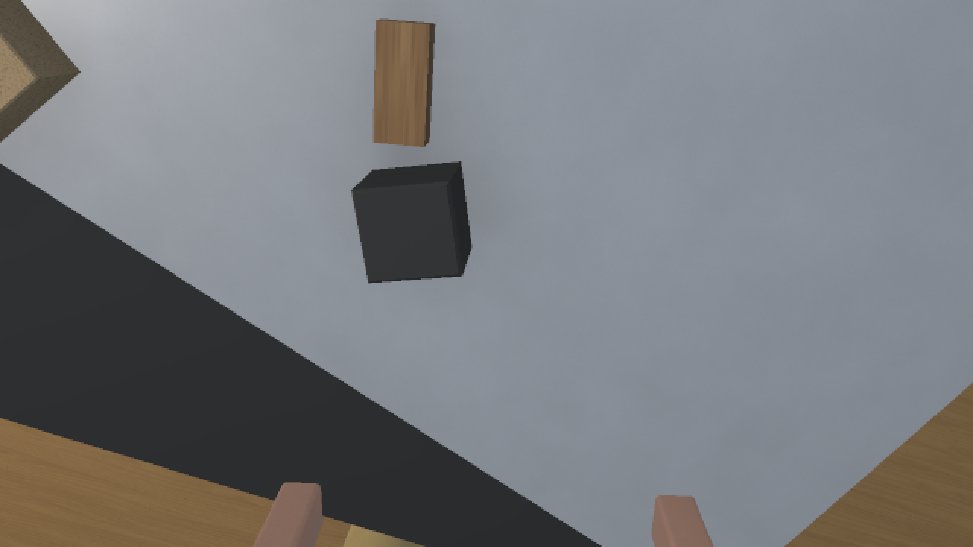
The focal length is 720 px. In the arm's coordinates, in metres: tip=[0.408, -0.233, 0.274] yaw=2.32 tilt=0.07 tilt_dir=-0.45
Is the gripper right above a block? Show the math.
Block: at (403, 82)
Spot straight below the gripper: (521, 240)
Gap right in the image ~ -0.051 m
Gap up in the image ~ 0.071 m
Image right, in the arm's axes = (cos(yaw), sin(yaw)) = (cos(2.32), sin(2.32)) = (-0.681, 0.732)
Image up, in the arm's axes = (-sin(yaw), cos(yaw)) = (-0.732, -0.681)
Move = gap right * image right + gap up * image up = -0.051 * (-0.681, 0.732) + 0.071 * (-0.732, -0.681) = (-0.017, -0.086) m
Target = tip + move = (0.408, -0.233) + (-0.017, -0.086) = (0.391, -0.319) m
Distance to move = sqrt((-0.017)**2 + (-0.086)**2) = 0.088 m
Lined up (within 0.02 m)? 0.088 >= 0.02, so no
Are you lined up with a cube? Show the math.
Cube: at (414, 222)
Spot straight below the gripper: (521, 240)
Gap right in the image ~ -0.042 m
Gap up in the image ~ 0.019 m
Image right, in the arm's axes = (cos(yaw), sin(yaw)) = (cos(2.32), sin(2.32)) = (-0.681, 0.732)
Image up, in the arm's axes = (-sin(yaw), cos(yaw)) = (-0.732, -0.681)
Move = gap right * image right + gap up * image up = -0.042 * (-0.681, 0.732) + 0.019 * (-0.732, -0.681) = (0.015, -0.044) m
Target = tip + move = (0.408, -0.233) + (0.015, -0.044) = (0.423, -0.277) m
Distance to move = sqrt(0.015**2 + (-0.044)**2) = 0.046 m
Lined up (within 0.02 m)? 0.046 >= 0.02, so no
